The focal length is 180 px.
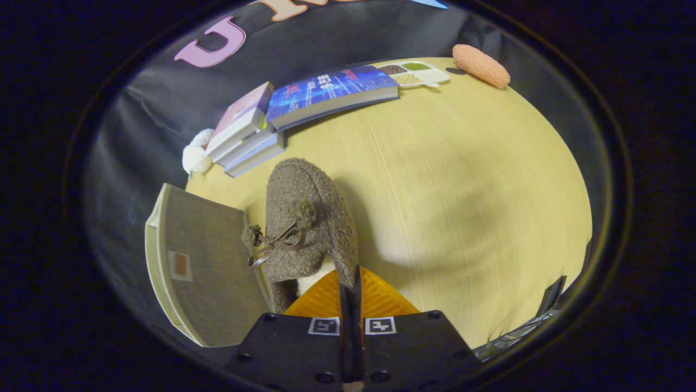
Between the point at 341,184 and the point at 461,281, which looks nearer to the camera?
the point at 461,281

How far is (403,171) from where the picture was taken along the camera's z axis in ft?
0.75

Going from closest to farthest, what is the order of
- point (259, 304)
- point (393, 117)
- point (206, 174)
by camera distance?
1. point (259, 304)
2. point (393, 117)
3. point (206, 174)

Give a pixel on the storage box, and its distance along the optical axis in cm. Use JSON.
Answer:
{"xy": [209, 273], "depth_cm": 15.7}

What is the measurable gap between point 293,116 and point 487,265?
40.4 centimetres

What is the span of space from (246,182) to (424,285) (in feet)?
1.26

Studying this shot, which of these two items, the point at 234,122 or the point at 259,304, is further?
the point at 234,122

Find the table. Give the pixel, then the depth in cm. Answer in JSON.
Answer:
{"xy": [462, 191], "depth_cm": 19.2}

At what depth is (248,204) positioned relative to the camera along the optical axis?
1.012ft

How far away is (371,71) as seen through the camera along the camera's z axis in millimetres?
301

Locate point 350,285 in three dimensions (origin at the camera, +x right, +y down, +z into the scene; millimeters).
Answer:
(-2, 66, 113)

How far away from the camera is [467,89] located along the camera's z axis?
0.804ft

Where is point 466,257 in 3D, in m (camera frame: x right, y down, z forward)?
(0.129, 0.071, 0.165)

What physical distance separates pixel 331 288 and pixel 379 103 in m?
0.35

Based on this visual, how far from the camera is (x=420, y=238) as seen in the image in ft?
0.63

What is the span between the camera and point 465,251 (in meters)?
0.17

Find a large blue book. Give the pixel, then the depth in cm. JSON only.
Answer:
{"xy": [334, 93], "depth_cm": 27.5}

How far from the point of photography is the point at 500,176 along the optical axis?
0.18 meters

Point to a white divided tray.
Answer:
(416, 73)

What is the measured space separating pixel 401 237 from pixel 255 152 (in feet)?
1.05

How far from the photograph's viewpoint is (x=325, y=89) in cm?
28.9
